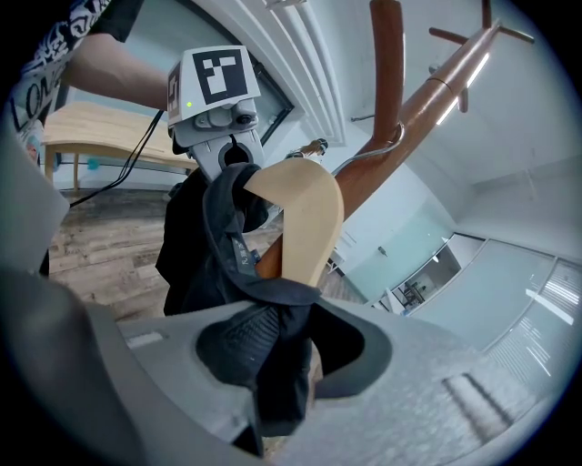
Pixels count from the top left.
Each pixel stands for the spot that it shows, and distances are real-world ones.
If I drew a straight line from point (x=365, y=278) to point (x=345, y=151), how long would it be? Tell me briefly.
They're about 2.66 m apart.
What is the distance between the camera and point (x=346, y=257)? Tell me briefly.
About 2.70 m.
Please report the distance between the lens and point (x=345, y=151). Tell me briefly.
2.49 m from the camera.
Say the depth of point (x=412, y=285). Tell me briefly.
Approximately 2.47 m.
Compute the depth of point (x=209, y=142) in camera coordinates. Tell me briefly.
Estimated at 0.13 m.
